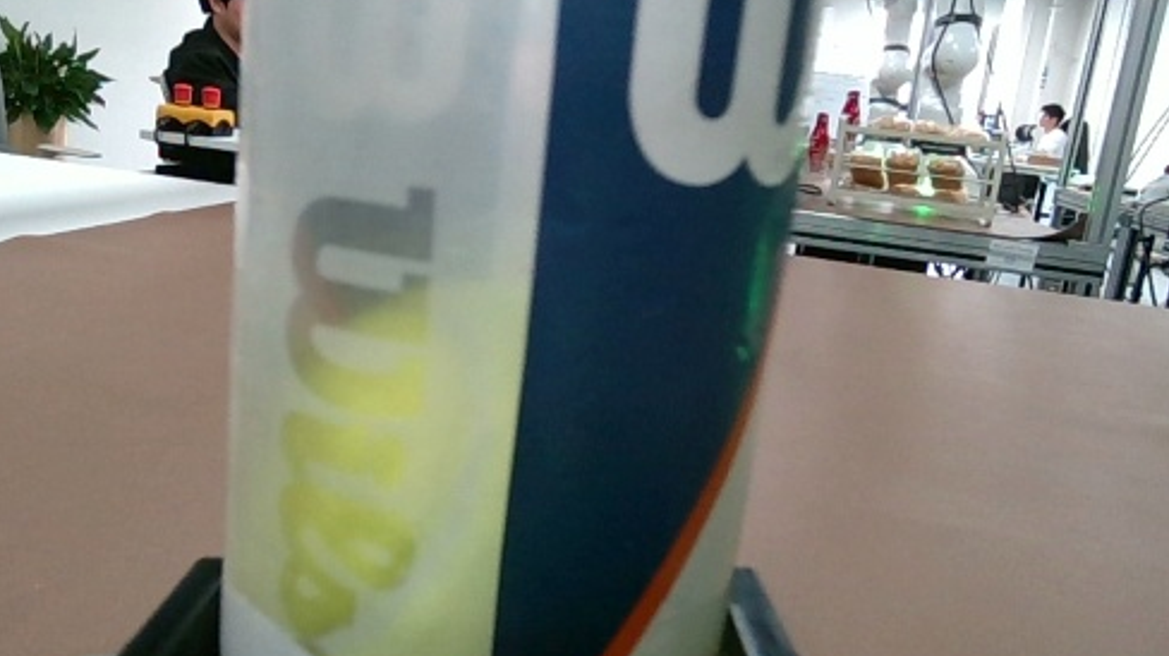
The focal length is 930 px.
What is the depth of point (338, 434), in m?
0.102
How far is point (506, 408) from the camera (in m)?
0.099
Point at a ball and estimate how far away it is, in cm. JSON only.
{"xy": [360, 460], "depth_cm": 10.2}
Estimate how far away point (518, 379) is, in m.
0.098
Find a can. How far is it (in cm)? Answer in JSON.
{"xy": [501, 271], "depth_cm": 9.6}
